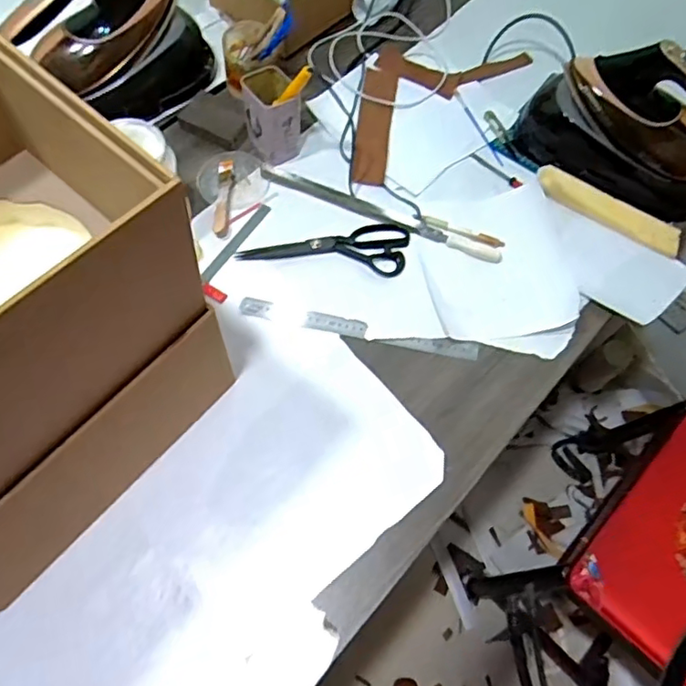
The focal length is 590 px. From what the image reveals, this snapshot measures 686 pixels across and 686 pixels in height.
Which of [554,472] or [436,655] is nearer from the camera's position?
[436,655]

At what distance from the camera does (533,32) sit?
3.060 ft

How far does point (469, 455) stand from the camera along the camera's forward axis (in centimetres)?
71.4

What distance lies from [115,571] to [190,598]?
0.09m

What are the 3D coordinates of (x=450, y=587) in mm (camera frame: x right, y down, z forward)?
(227, 518, 1250)

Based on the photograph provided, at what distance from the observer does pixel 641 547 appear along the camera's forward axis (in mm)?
1046

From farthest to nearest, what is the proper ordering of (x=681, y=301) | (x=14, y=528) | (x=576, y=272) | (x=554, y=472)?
(x=554, y=472)
(x=681, y=301)
(x=576, y=272)
(x=14, y=528)

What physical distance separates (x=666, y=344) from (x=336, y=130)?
0.81 m

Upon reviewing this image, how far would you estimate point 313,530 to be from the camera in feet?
2.21

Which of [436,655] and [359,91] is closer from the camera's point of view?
[359,91]

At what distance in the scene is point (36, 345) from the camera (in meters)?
0.49

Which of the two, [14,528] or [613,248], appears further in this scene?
[613,248]

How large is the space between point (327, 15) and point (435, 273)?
49.2cm

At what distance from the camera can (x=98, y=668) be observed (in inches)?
23.50

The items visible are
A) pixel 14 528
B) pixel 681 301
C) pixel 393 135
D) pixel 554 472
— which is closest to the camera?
pixel 14 528

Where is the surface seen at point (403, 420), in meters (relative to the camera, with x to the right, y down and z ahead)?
(0.073, 0.094, 0.713)

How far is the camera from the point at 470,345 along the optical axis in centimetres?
76.7

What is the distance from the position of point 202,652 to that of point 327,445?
10.03 inches

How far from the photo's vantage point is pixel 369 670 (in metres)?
1.20

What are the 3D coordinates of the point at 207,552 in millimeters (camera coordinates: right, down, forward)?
(-150, 232, 654)

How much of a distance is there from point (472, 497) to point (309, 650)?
791 mm

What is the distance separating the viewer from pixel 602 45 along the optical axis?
947mm

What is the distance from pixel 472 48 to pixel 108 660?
988mm
